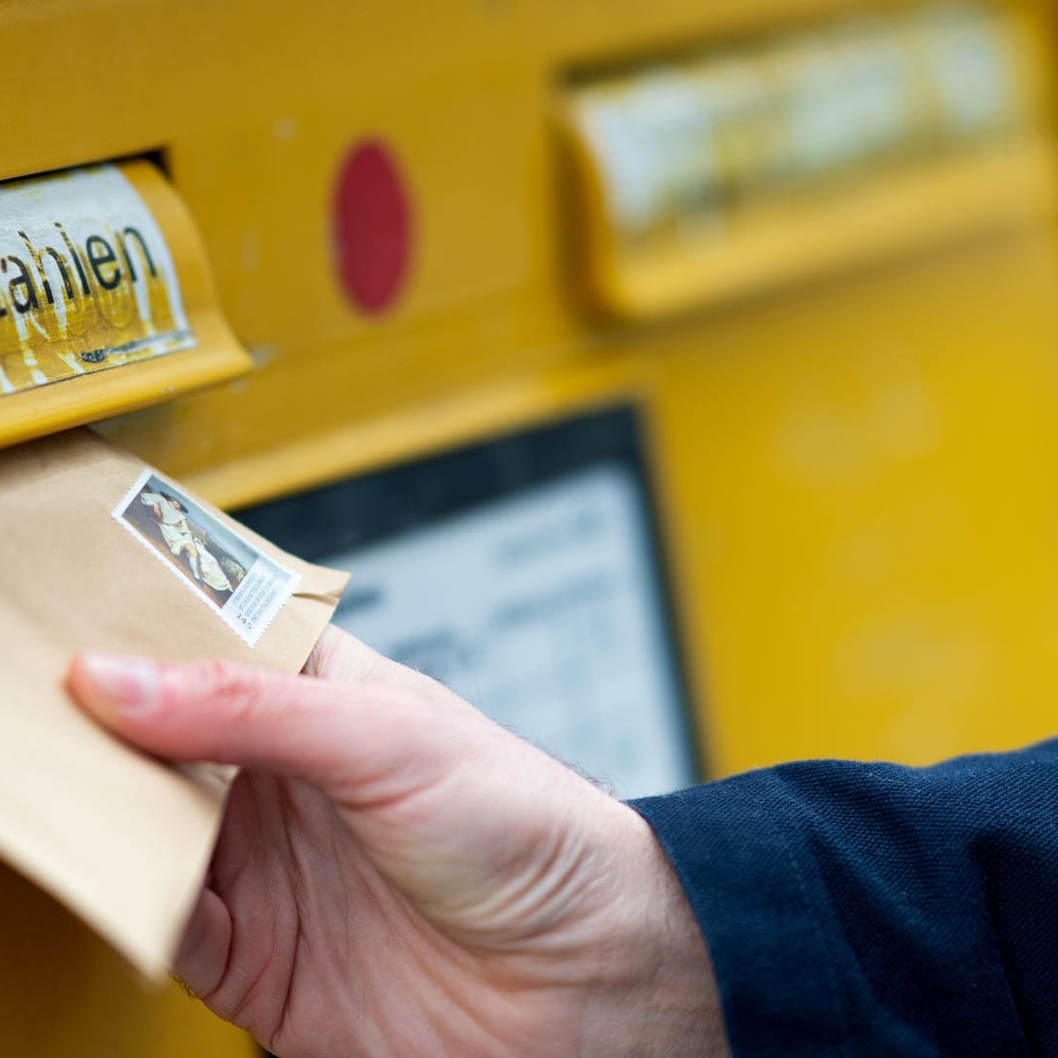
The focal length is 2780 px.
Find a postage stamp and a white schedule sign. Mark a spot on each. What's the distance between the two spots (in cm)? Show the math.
Postage stamp: pixel (206, 553), depth ≈ 55.0 cm
White schedule sign: pixel (539, 622), depth ≈ 68.4 cm
Offset across the image ≈ 7.9 cm
Depth offset = 68.4 − 55.0 = 13.4 cm
Straight-line distance = √(offset across the image² + depth offset²) = √(7.9² + 13.4²) = 15.6 cm
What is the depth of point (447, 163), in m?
0.655
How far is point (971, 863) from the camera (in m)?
0.603
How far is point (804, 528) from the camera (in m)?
0.757
